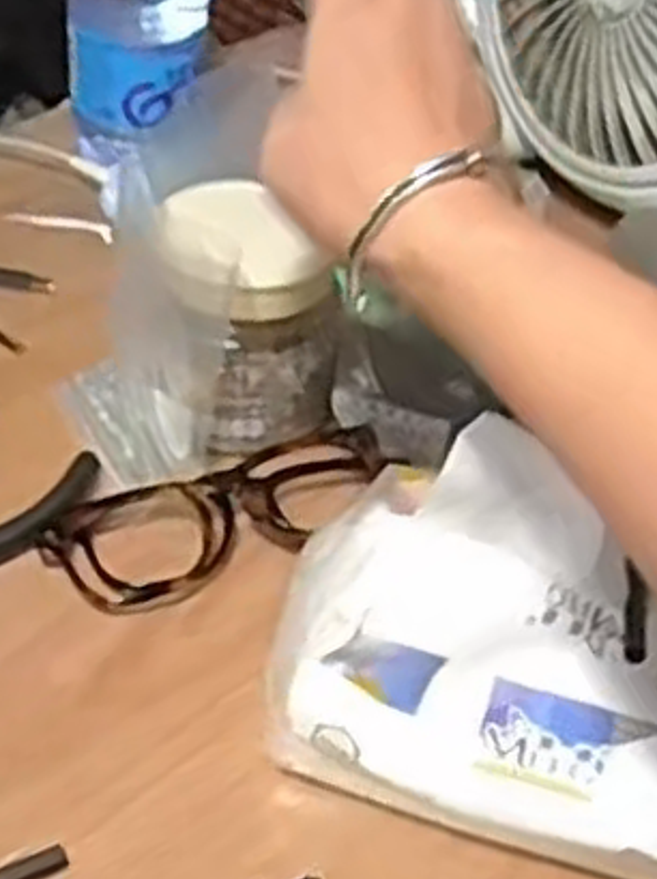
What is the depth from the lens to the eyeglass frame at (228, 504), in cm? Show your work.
Edges: (43, 562), (389, 460)
Physical size across the line of sight ≈ 13.8 cm
Apparent size = √((389 − 43)² + (562 − 460)²) = 361 px
Focal length ≈ 1330 px
Distance = focal length × physical size / apparent size = 1330 × 13.8 / 361 = 50.8 cm
